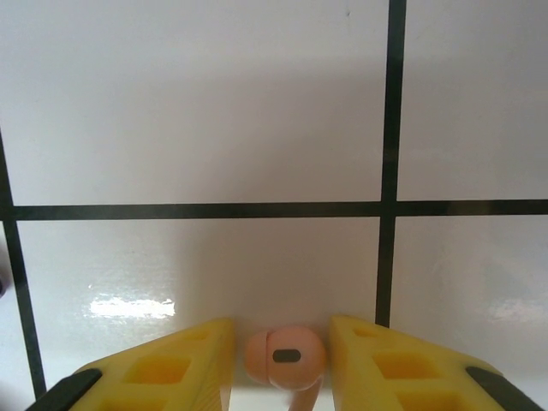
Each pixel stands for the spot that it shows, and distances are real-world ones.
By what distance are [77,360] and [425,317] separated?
0.100 m

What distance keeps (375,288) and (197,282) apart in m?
0.048

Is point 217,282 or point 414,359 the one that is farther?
point 217,282

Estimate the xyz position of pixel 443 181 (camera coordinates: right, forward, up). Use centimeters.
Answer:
(4.2, 8.4, 0.7)

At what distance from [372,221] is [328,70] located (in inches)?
1.51

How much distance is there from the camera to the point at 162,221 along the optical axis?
8.8cm

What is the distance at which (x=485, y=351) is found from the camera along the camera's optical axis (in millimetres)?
93

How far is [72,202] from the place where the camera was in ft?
0.288

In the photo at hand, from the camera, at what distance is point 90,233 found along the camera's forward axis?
0.293ft

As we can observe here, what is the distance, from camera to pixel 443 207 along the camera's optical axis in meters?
0.085

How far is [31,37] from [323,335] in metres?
0.105

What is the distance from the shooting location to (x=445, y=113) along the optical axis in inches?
3.16

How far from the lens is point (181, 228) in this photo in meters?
0.088

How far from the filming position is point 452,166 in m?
0.083

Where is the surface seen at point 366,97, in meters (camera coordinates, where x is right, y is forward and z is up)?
(0.022, 0.080, 0.027)
